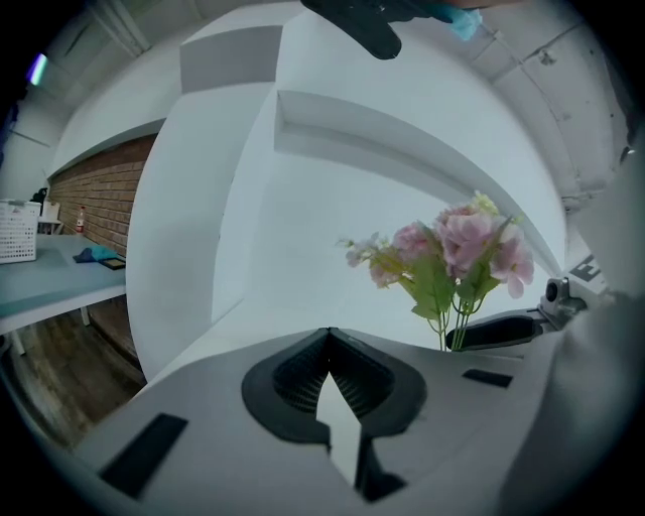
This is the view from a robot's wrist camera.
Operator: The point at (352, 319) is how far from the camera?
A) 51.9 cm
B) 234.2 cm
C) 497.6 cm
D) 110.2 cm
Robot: A)
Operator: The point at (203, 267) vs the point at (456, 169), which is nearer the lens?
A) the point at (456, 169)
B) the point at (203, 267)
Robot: B)
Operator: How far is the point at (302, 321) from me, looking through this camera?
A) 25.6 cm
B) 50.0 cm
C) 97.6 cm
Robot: B)
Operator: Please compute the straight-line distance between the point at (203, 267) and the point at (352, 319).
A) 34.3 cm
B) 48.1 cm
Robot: B)
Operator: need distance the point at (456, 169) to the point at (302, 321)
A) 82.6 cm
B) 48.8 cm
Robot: A)
